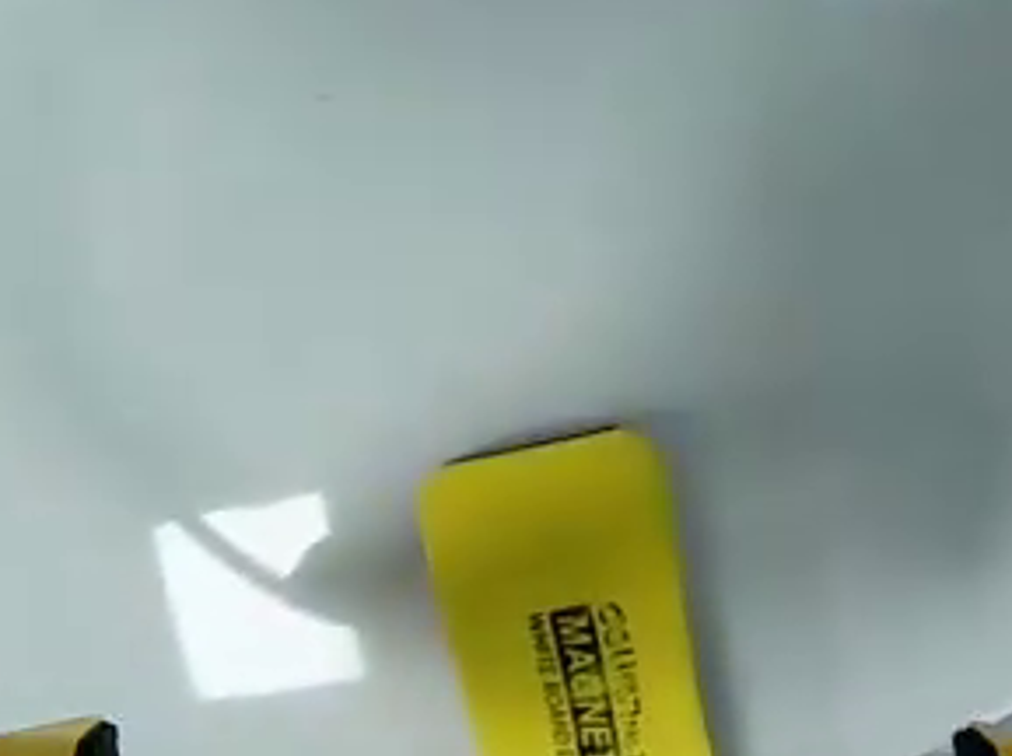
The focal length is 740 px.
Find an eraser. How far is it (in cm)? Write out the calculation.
Pixel: (569, 670)
Opposite edges: (465, 702), (694, 653)
Apparent size = √((694 - 465)² + (702 - 653)²) = 234 px
True size ≈ 4.7 cm
Distance = focal length · true size / apparent size = 740 · 4.7 / 234 = 14.9 cm
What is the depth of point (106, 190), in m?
0.165
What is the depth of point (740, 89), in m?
0.168
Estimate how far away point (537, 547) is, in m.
0.141
